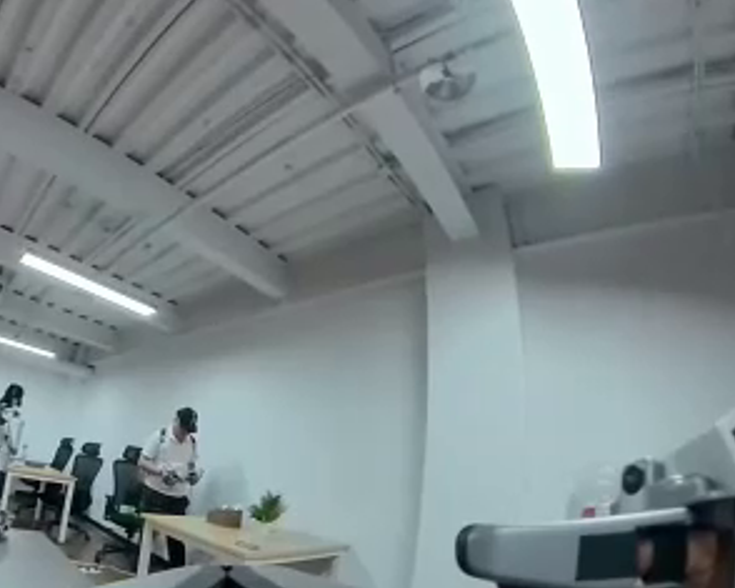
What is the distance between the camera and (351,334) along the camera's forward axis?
285.2 cm

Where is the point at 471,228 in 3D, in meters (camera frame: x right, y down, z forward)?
(0.620, -0.388, 2.414)

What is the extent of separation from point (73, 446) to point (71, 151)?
414.7cm

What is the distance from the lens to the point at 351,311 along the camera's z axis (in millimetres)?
2922

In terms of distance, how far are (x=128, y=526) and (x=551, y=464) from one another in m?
3.438

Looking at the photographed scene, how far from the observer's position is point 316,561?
210.9cm

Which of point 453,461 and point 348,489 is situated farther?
point 348,489

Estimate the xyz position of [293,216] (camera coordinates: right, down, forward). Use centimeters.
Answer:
(-52.5, -58.9, 285.1)

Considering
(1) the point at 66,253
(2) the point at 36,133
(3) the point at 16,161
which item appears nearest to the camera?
(2) the point at 36,133

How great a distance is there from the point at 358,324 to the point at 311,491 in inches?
49.87

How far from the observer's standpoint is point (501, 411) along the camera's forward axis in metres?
2.021

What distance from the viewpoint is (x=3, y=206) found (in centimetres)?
222.7

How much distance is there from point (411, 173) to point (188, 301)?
116.46 inches

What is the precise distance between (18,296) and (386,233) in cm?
459.0

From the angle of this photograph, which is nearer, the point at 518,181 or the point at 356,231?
the point at 518,181

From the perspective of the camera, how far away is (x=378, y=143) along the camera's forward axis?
2.328 meters

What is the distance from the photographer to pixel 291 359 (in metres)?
2.996

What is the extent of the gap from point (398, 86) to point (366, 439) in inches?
78.82

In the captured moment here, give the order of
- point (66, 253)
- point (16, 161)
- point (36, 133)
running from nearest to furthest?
point (36, 133) < point (16, 161) < point (66, 253)

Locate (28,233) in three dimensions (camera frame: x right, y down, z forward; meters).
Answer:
(-3.015, -0.742, 2.601)

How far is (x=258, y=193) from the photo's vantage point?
262.2 centimetres

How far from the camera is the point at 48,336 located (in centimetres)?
410.2
